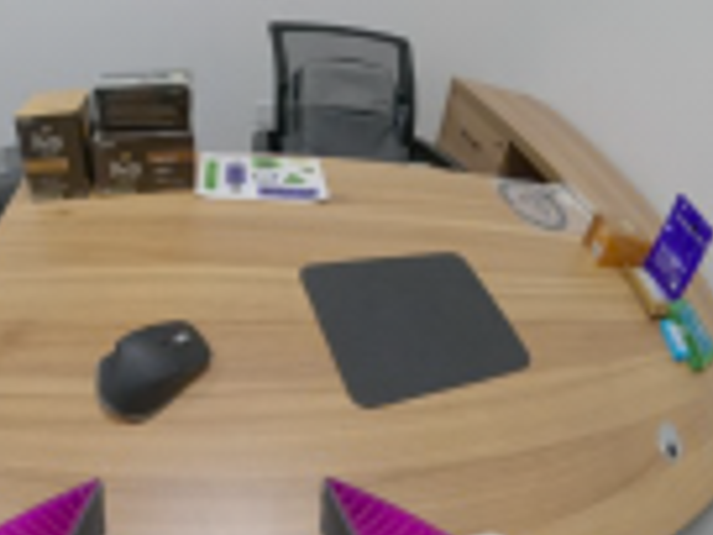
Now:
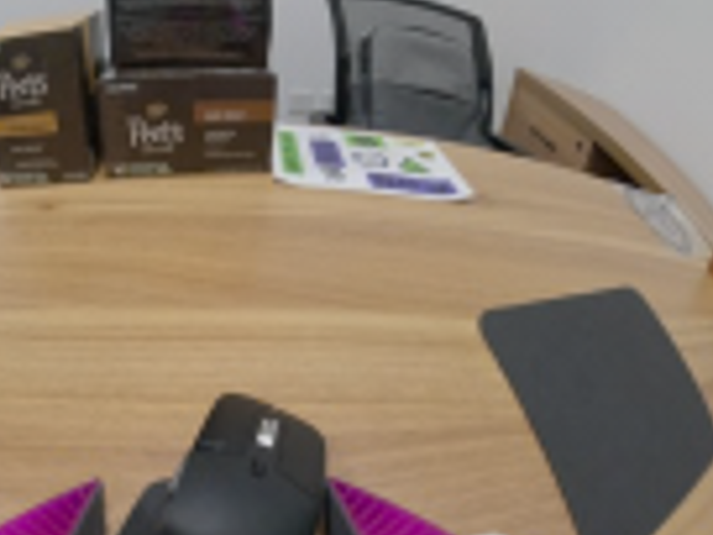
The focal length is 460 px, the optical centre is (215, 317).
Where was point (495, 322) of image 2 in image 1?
[312, 271]
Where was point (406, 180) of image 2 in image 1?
[284, 189]
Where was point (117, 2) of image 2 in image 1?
[101, 94]
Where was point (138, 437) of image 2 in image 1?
[111, 321]
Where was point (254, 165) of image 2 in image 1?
[183, 186]
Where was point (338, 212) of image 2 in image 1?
[231, 213]
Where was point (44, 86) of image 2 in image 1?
[60, 143]
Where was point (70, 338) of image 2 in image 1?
[80, 281]
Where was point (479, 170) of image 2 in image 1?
[350, 177]
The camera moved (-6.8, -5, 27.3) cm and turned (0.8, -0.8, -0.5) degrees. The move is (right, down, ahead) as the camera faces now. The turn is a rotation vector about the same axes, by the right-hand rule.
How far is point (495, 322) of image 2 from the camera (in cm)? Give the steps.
Same point in image 1: (312, 271)
Lens distortion: too large to triangulate
Depth ~ 27.5 cm
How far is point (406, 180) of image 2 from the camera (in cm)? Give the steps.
Same point in image 1: (284, 189)
Lens distortion: too large to triangulate
Depth ~ 40.4 cm
